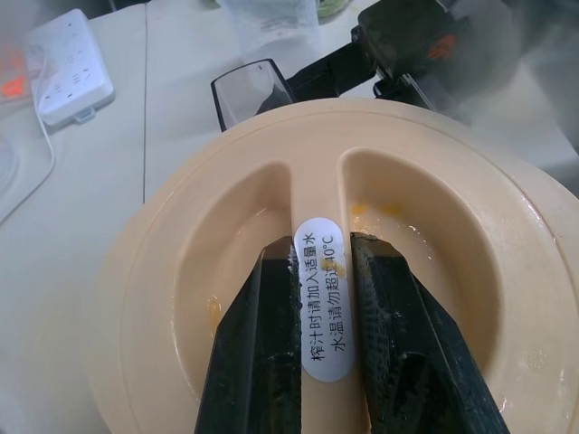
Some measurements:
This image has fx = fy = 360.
**Distance from camera: which is greater, point (x=272, y=64) or point (x=460, y=169)? Reply in plain English.**
Point (x=272, y=64) is further.

**Distance from camera: which is greater, point (x=329, y=344) or the round cream lid @ (x=434, y=262)? Reply in plain English.**
The round cream lid @ (x=434, y=262) is further.

**Distance from camera: which is greater, point (x=392, y=124) or point (x=97, y=138)? Reply in plain English.**
Point (x=97, y=138) is further.

**Distance from camera: which is greater, point (x=479, y=308) or point (x=256, y=40)? Reply in plain English.**
Point (x=256, y=40) is further.

